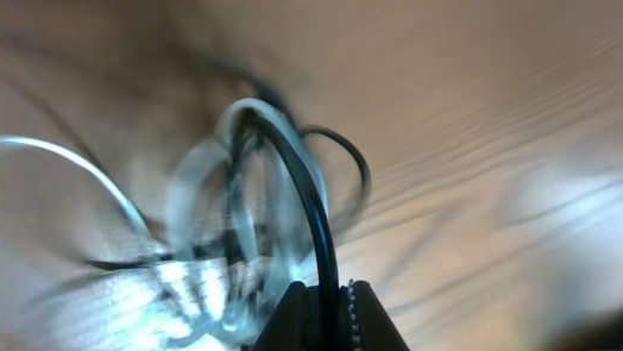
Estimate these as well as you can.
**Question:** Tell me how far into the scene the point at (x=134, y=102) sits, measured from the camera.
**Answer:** Maybe 7.8 inches.

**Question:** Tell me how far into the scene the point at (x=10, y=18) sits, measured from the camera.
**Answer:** Maybe 7.0 inches.

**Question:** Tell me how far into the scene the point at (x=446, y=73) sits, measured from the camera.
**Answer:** Maybe 9.9 inches.

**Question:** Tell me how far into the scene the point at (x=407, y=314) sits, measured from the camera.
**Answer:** Maybe 10.7 inches.

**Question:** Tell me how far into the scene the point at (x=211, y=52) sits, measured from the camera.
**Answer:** Maybe 8.1 inches.

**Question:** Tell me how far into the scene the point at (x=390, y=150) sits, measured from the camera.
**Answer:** Maybe 9.7 inches.

